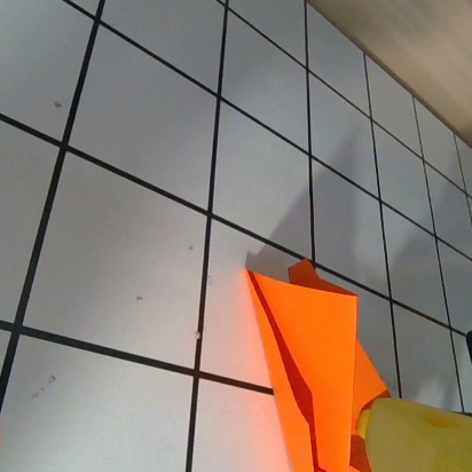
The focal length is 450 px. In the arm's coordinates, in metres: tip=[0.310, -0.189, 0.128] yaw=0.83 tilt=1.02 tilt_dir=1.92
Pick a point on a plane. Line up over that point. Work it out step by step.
Plane: at (315, 380)
Spot straight below the gripper: (1, 431)
Offset right in the picture ≈ 0.150 m
Offset up in the picture ≈ 0.027 m
Picture right, in the arm's axes = (cos(yaw), sin(yaw)) = (cos(0.83), sin(0.83)) = (0.675, 0.738)
Picture up, in the arm's axes = (-sin(yaw), cos(yaw)) = (-0.738, 0.675)
Move = offset right · picture right + offset up · picture up = 0.150 · (0.675, 0.738) + 0.027 · (-0.738, 0.675) = (0.081, 0.129) m
Goal = tip + move = (0.310, -0.189) + (0.081, 0.129) = (0.391, -0.060) m
Length of the move = √(0.081² + 0.129²) = 0.152 m
Lined up to begin with (within 0.02 m)? 0.152 ≥ 0.02, so no
